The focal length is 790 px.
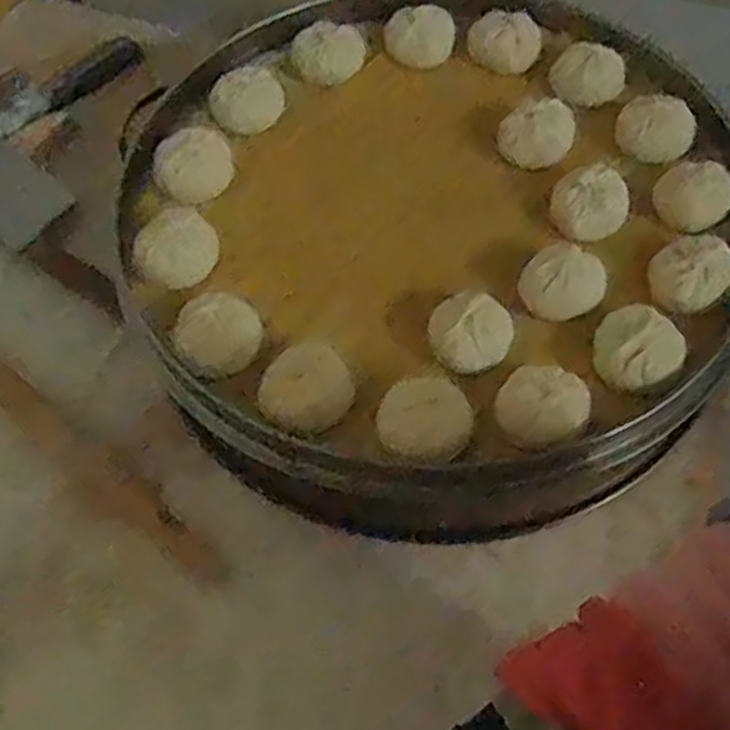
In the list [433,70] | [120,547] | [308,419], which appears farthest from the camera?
[433,70]

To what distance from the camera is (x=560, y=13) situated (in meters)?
0.716

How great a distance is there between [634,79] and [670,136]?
58mm

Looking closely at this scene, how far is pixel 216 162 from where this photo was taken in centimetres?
66.3

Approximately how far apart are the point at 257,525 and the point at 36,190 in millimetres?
430

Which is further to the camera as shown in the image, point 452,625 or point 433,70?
point 433,70

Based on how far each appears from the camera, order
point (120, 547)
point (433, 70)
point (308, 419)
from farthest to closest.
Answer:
point (433, 70) → point (120, 547) → point (308, 419)

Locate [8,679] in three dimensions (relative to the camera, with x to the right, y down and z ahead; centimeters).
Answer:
(-23.7, 20.9, 52.7)

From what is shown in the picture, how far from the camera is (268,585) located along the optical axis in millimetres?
581

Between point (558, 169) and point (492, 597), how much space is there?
353 millimetres

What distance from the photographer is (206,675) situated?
55.4 centimetres

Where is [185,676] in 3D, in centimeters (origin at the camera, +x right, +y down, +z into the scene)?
(-12.6, 21.9, 55.2)

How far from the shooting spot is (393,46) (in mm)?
752

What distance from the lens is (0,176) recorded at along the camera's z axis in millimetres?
792

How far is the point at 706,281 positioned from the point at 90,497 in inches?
18.59

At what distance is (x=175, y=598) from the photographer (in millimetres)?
572

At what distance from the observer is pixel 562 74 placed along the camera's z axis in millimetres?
704

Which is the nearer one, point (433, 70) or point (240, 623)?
point (240, 623)

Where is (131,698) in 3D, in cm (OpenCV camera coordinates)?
(-16.0, 22.8, 53.9)

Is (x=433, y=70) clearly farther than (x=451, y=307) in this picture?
Yes

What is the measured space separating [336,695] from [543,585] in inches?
6.60

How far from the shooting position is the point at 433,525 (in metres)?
0.566

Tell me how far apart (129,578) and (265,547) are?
98 millimetres
